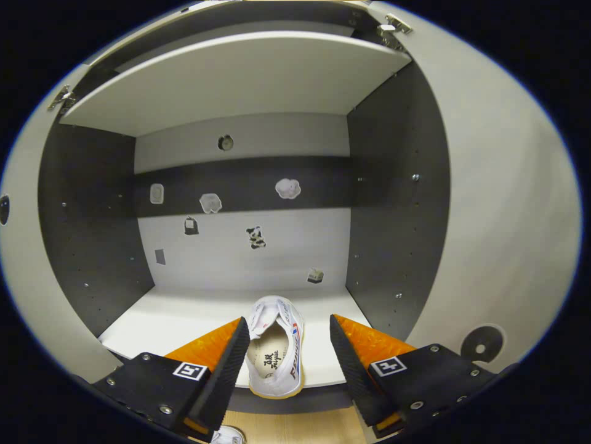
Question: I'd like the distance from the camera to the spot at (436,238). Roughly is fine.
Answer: 6 in.

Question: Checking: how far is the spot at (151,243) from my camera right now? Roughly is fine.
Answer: 15 in.

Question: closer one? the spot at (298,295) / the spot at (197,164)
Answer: The spot at (197,164).

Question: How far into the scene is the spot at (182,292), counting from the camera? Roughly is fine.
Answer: 16 in.

